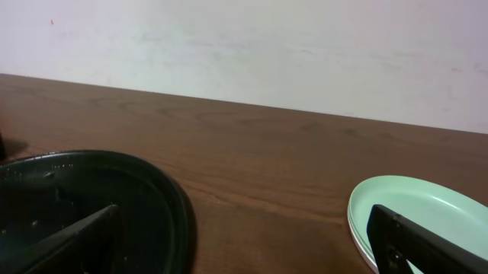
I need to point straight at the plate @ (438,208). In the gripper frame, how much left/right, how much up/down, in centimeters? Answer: right: 25.8 cm, down: 15.0 cm
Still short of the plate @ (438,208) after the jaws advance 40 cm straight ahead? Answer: no
